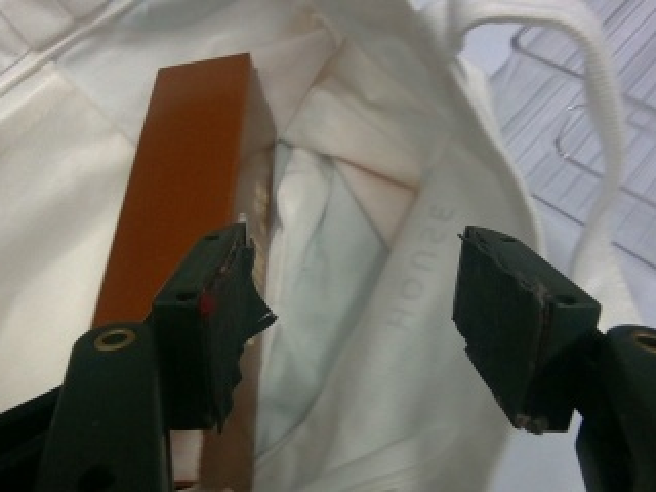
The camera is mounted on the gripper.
Relative to the camera, the box at x=181, y=179 sits at a depth of 0.178 m.
Of the surface at x=247, y=136 and the surface at x=259, y=76, the camera is closer to the surface at x=247, y=136.
The distance from the box at x=181, y=179 to the surface at x=259, y=76 is 0.090 m.
Seen from the camera, the surface at x=603, y=306 lies at a depth of 0.184 m.
In the comparison between the surface at x=302, y=19 and the surface at x=214, y=158, the closer to the camera is the surface at x=214, y=158.
From the look of it, the surface at x=431, y=269 is 0.169 m from the camera.
Going straight from the surface at x=78, y=117 to the surface at x=214, y=158 covers 0.099 m.
The range from the camera to the surface at x=78, y=117 is 0.225 m.
